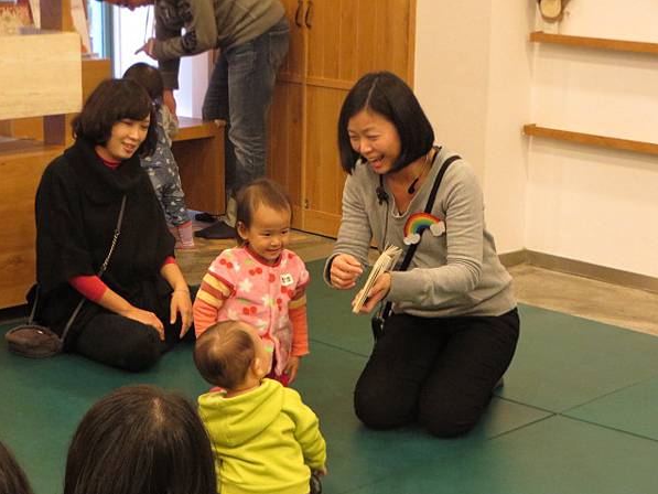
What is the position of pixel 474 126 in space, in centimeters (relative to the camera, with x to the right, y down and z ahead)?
(60, -50, 490)

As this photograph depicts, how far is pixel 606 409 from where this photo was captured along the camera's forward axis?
3.45 meters

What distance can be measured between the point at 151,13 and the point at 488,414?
478 cm

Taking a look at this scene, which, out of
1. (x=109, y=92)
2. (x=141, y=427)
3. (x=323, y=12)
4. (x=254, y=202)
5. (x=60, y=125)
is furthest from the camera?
(x=323, y=12)

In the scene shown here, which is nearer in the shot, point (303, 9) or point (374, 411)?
point (374, 411)

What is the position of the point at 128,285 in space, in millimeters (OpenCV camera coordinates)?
(-654, 124, 3892)

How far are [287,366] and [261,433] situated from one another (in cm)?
75

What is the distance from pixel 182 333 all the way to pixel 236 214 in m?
0.71

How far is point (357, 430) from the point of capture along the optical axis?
3.26 meters

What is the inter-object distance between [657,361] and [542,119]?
4.86 feet

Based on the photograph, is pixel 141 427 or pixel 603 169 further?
pixel 603 169

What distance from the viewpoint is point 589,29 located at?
481 centimetres

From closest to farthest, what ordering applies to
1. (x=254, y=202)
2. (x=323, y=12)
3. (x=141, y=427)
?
(x=141, y=427) → (x=254, y=202) → (x=323, y=12)

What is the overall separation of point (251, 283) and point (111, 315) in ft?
2.54

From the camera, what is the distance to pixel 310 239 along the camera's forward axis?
555 cm

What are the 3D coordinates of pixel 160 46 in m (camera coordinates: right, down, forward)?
(-0.76, -0.90, 5.36)

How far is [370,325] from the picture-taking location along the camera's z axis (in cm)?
420

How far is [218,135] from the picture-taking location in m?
5.87

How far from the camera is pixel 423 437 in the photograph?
3238 millimetres

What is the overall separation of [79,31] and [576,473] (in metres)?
3.10

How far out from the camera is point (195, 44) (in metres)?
5.24

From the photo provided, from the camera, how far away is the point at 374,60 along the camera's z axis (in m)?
5.18
